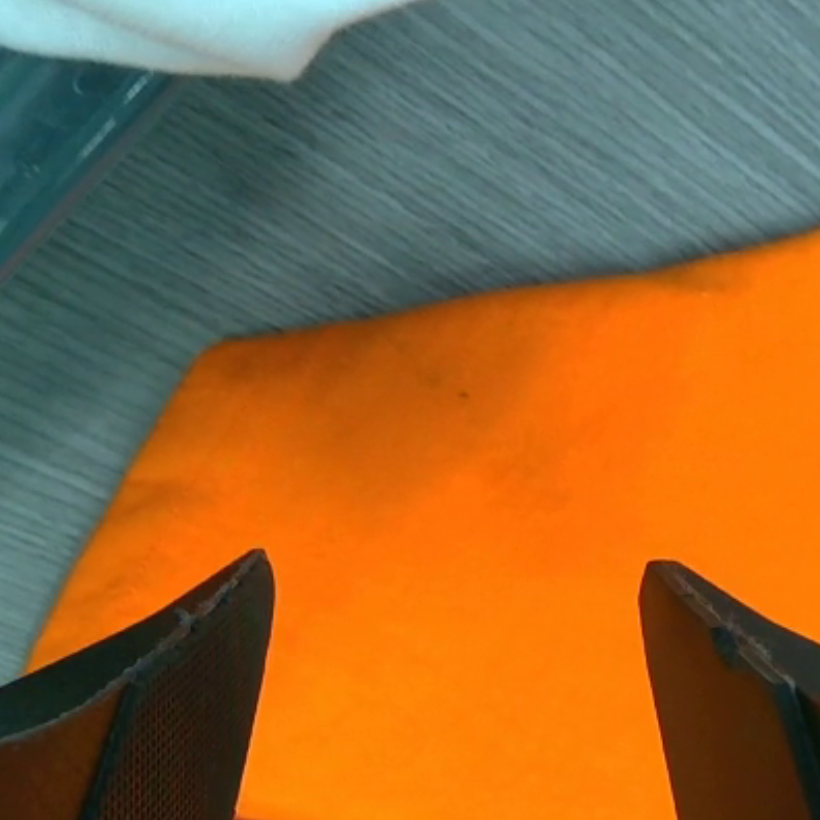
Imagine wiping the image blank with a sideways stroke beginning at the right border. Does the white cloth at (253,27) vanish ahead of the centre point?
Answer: no
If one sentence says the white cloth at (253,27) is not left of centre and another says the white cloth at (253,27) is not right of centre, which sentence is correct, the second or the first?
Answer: the second
